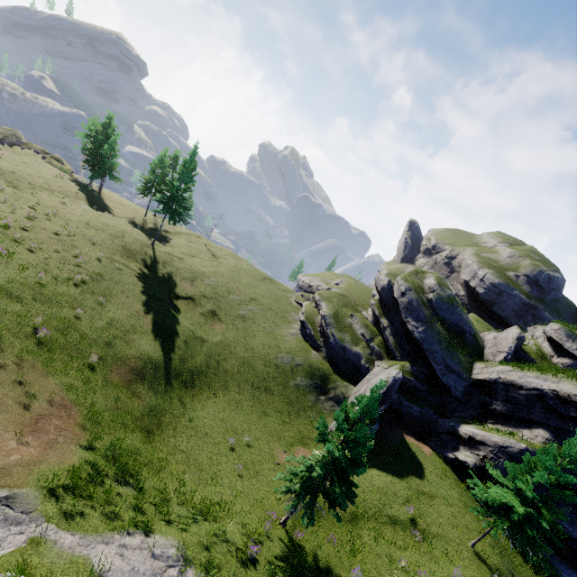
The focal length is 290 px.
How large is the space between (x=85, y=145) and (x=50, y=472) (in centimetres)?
6210

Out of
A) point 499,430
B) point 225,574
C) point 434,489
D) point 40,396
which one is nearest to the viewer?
point 225,574

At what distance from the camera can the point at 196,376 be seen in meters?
27.3

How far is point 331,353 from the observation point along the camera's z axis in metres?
36.6

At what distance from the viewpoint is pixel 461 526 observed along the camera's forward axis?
20.7 m

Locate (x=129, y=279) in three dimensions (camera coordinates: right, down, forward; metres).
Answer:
(-17.37, -1.03, 31.48)

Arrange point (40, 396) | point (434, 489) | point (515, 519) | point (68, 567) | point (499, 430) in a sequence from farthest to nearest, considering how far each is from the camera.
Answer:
point (499, 430), point (434, 489), point (515, 519), point (40, 396), point (68, 567)

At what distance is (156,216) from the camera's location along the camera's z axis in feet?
195

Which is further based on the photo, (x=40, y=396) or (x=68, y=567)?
(x=40, y=396)

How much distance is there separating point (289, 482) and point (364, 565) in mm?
6960

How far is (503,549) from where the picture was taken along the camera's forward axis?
20547mm

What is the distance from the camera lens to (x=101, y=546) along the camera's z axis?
33.1 ft

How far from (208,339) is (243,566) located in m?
21.6

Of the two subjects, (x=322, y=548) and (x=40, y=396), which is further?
(x=322, y=548)

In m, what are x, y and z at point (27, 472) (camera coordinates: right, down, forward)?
(-9.99, 7.06, 11.05)

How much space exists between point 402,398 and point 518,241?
2052 inches

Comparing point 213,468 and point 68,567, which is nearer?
point 68,567

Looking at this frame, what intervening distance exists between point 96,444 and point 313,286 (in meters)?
47.7

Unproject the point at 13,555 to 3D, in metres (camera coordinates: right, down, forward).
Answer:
(-8.13, 7.92, 8.55)

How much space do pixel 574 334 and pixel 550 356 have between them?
10.6 ft

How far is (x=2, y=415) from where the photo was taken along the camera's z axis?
12422 millimetres

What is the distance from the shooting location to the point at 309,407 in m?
30.5

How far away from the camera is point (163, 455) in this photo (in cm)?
1833
